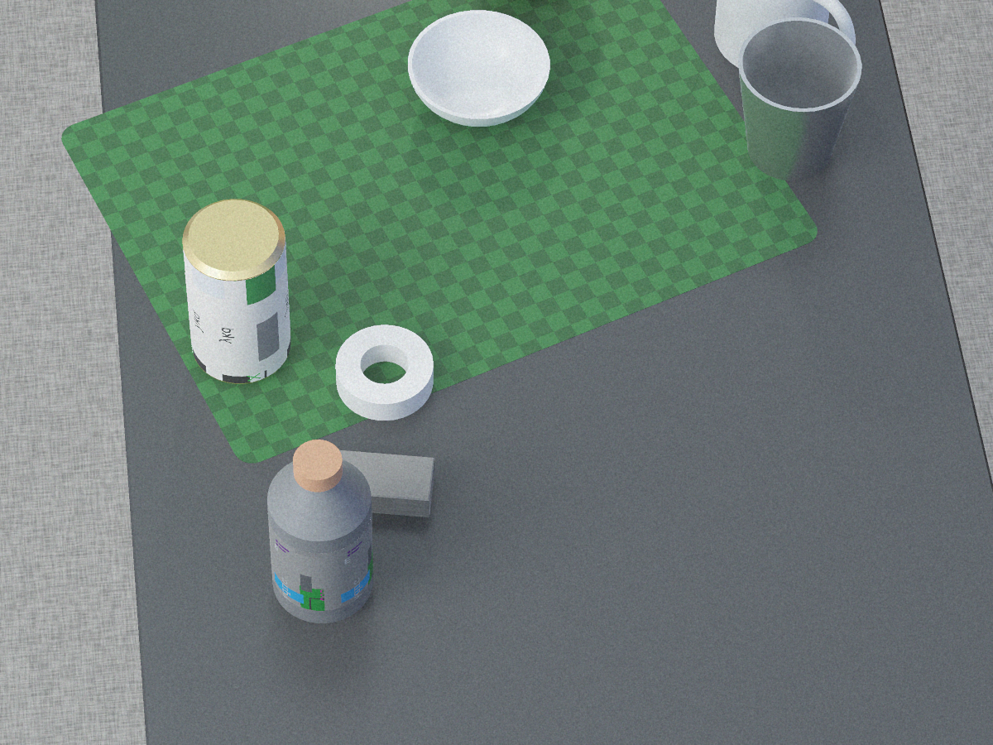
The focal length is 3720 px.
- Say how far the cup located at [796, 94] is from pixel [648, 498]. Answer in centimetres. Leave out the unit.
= 34
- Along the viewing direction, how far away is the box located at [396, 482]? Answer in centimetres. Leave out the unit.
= 240
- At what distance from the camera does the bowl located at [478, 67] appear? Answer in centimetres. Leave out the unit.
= 262
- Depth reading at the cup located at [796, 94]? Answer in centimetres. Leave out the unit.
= 259
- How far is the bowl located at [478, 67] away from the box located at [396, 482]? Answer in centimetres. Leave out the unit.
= 37
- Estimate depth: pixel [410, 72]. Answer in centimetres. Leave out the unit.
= 258
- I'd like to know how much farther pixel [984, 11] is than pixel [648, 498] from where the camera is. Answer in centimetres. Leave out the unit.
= 131
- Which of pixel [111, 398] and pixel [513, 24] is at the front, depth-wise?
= pixel [513, 24]
